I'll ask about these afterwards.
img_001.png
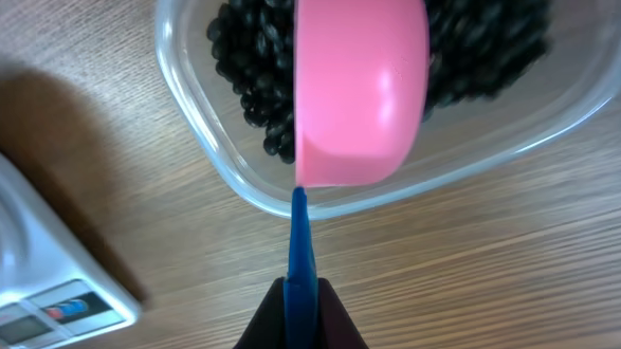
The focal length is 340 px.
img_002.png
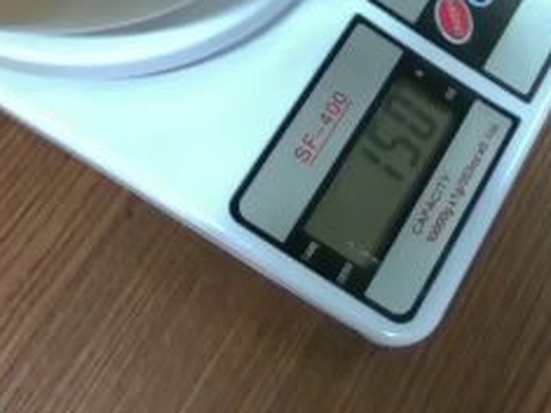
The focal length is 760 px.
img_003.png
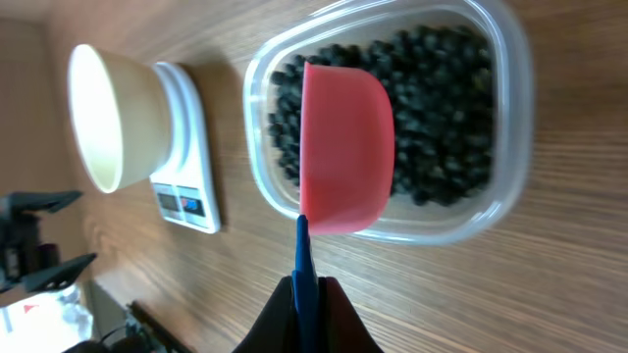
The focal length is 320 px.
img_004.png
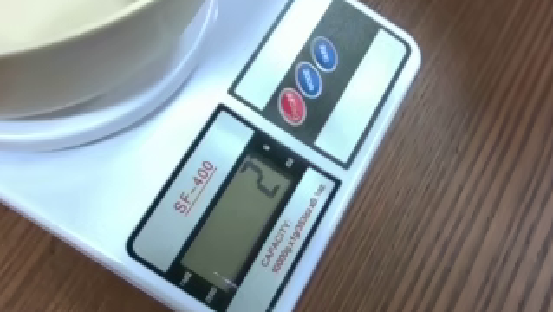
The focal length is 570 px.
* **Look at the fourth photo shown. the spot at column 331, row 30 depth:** 24.3 centimetres
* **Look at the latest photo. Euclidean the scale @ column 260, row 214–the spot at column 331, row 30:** 8.7 centimetres
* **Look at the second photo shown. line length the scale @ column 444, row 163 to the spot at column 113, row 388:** 10.7 centimetres
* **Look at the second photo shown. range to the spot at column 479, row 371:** 21.2 centimetres
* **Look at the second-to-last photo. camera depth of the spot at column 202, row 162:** 38.2 centimetres
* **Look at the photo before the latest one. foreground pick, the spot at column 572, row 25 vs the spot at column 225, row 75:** the spot at column 572, row 25
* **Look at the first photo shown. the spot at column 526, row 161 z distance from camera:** 20.7 centimetres
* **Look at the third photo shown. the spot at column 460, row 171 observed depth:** 15.9 centimetres
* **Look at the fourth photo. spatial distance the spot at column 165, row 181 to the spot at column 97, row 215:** 2.7 centimetres
